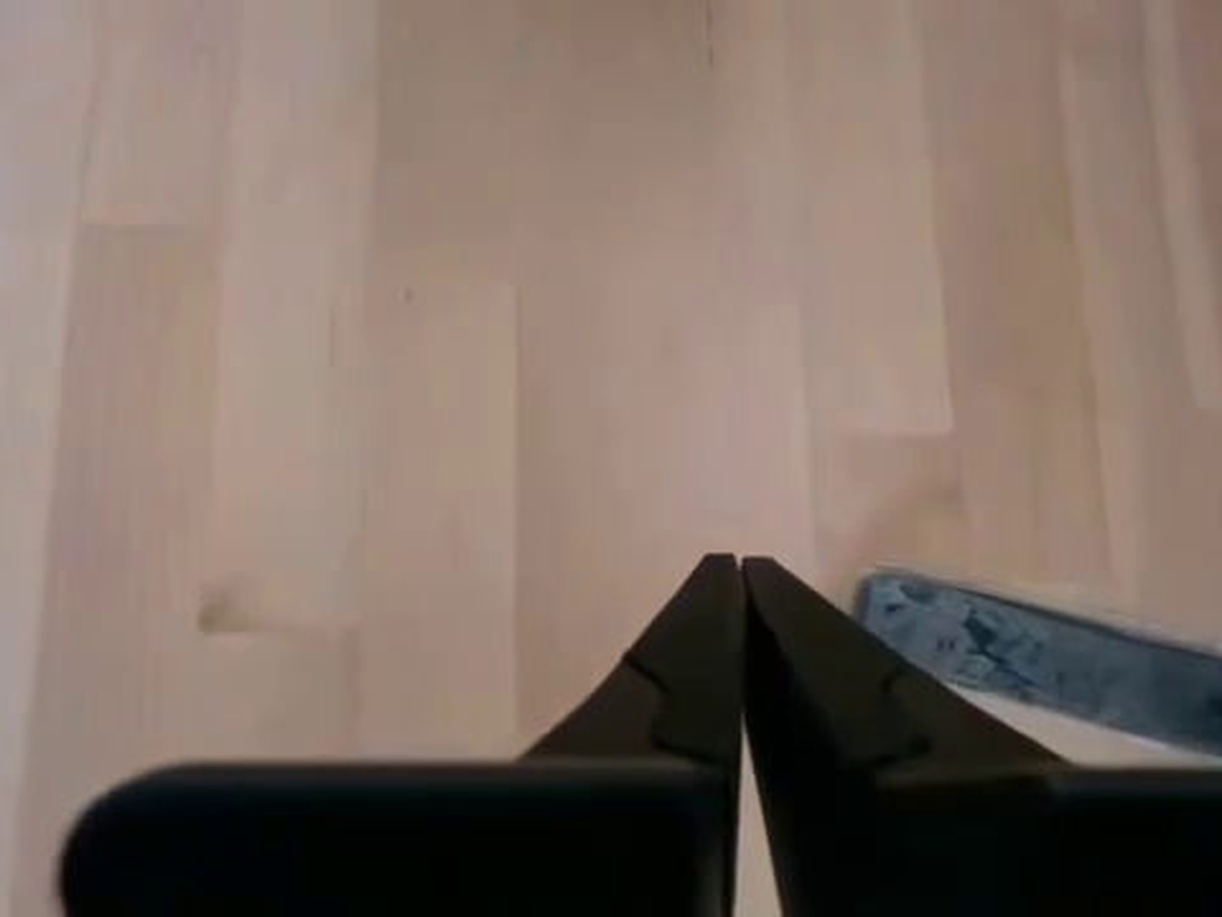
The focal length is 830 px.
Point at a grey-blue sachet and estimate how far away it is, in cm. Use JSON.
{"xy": [1055, 666], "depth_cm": 25.3}
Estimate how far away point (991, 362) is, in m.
0.27
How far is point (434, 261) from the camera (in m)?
0.27
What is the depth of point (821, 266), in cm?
27.3
